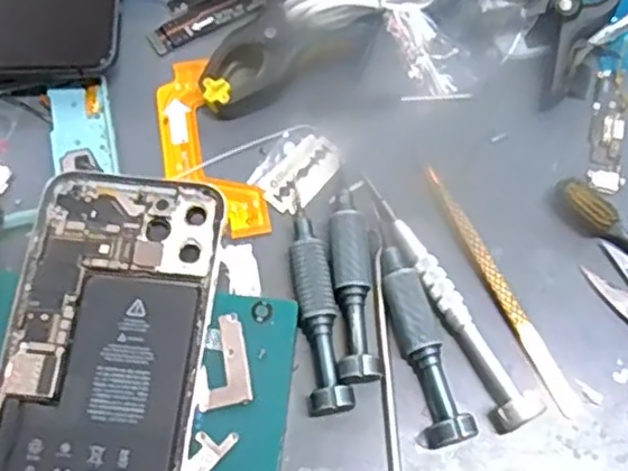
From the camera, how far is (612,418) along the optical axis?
29.4 cm

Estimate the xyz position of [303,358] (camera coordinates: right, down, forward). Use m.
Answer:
(-0.004, 0.052, 0.306)

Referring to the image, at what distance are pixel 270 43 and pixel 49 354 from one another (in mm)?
169

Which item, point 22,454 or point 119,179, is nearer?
point 22,454

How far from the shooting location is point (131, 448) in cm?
27.3

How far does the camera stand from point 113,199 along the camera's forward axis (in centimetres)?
31.5

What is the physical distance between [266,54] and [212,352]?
5.60 inches

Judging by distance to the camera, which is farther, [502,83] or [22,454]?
[502,83]

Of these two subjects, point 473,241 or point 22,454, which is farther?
point 473,241

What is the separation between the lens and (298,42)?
0.34 meters

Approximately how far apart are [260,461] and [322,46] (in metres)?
0.19

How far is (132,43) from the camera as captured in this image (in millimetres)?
361

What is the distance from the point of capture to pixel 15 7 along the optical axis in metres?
0.53

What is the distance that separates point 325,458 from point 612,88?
22.2 cm

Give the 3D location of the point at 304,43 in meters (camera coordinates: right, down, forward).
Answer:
(-0.005, -0.092, 0.345)

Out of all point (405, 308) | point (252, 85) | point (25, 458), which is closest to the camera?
point (25, 458)

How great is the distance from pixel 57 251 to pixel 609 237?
0.24m

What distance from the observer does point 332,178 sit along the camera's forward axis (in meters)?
0.34

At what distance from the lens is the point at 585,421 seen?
0.29 meters

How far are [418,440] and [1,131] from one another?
239 millimetres

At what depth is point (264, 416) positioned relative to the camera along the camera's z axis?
282 millimetres

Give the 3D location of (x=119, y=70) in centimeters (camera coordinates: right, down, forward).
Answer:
(-9.5, -8.1, 35.6)

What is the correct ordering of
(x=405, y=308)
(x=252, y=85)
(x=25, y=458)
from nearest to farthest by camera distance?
(x=25, y=458) → (x=405, y=308) → (x=252, y=85)
